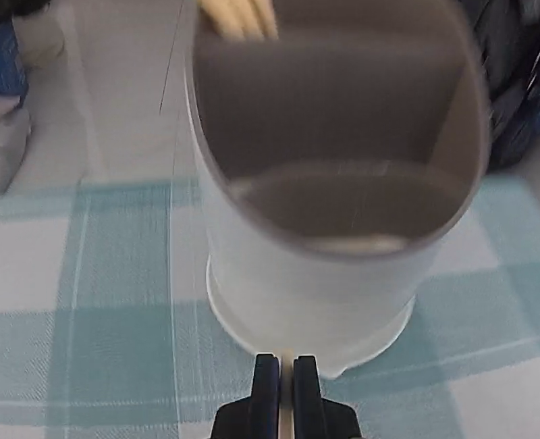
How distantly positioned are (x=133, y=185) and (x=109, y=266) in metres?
0.074

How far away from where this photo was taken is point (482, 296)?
0.823 feet

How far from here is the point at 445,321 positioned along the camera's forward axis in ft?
0.779

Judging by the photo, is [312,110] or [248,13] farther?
[312,110]

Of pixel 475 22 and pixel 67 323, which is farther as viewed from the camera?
pixel 475 22

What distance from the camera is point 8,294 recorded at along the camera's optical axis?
226 mm

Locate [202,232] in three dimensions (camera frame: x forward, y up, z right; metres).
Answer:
(0.273, -0.008, -0.044)

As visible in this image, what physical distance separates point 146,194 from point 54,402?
6.24 inches

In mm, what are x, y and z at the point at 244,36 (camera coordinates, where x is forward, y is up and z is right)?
(157, 75, -11)

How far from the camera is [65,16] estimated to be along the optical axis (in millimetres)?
1615

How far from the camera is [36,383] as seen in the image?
0.191 metres

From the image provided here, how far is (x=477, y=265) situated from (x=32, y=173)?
3.205 feet

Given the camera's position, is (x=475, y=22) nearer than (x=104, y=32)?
Yes

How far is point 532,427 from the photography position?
18.8 cm

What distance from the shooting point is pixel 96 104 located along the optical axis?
110.1cm

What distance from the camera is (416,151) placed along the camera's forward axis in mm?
191

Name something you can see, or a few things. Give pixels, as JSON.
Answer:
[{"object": "white divided utensil holder", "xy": [318, 273]}]

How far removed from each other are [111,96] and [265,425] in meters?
1.215
